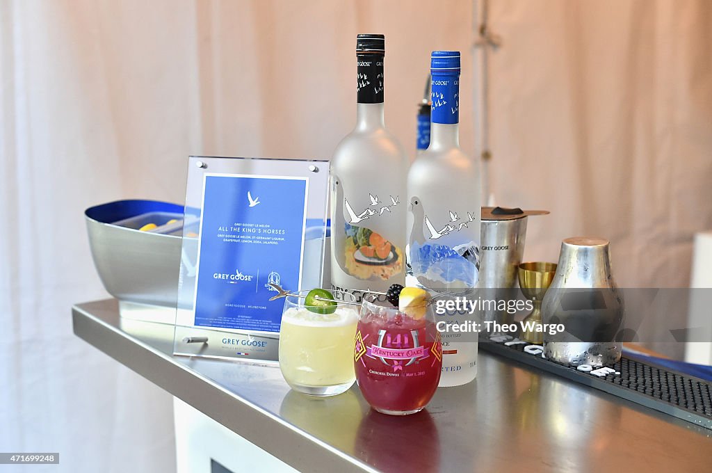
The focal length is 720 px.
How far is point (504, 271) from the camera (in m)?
0.986
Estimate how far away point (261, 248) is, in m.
0.934
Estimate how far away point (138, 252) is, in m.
1.064
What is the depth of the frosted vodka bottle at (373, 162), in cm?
87.8
